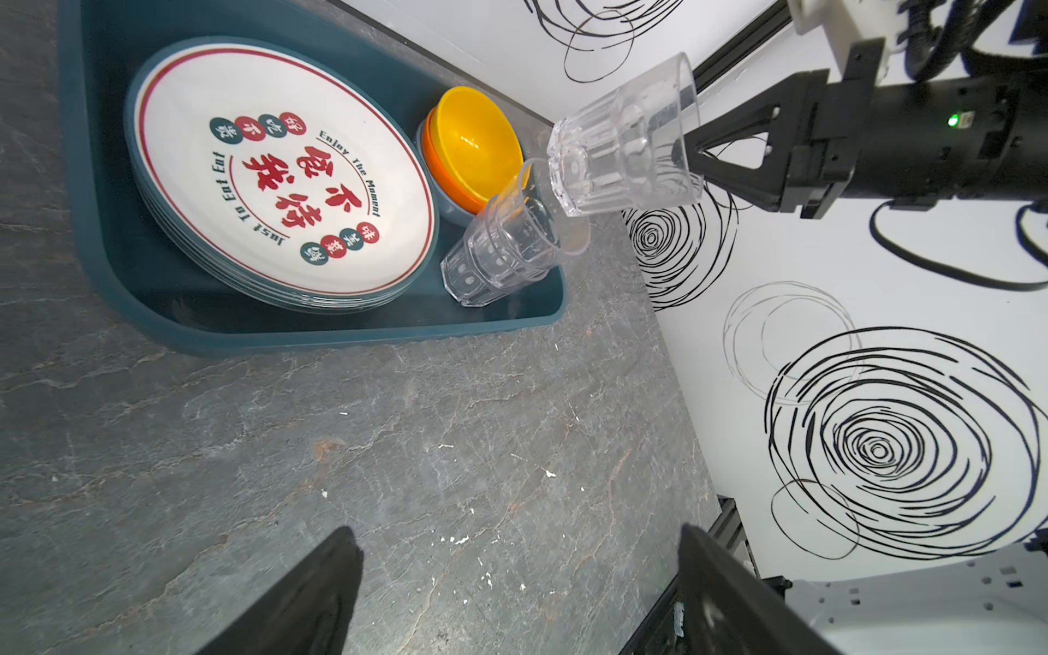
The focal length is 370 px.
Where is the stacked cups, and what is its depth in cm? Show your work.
Location: (506, 249)
Opposite edges: (484, 208), (536, 281)
Apparent size = sqrt((536 - 484)**2 + (281 - 208)**2) = 90 px
Real size ~ 7.6 cm
Distance from the camera = focal length * real size / apparent size = 370 * 7.6 / 90 = 31.2 cm
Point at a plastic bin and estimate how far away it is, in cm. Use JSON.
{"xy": [143, 317], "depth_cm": 16.4}
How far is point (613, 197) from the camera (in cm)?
26.7
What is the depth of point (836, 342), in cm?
59.2
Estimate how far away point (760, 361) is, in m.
0.664
